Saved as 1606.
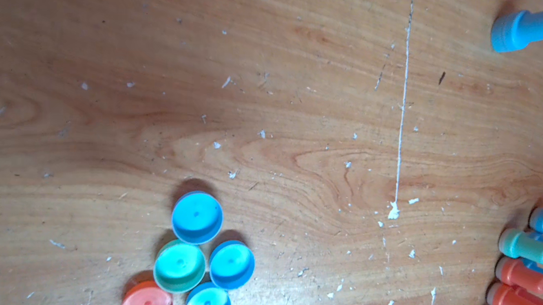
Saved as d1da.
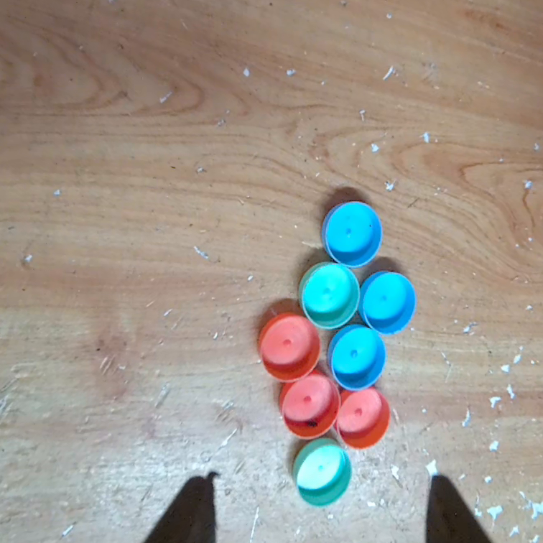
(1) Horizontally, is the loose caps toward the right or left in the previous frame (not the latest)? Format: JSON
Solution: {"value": "left"}
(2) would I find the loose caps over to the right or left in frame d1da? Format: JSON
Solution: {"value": "right"}
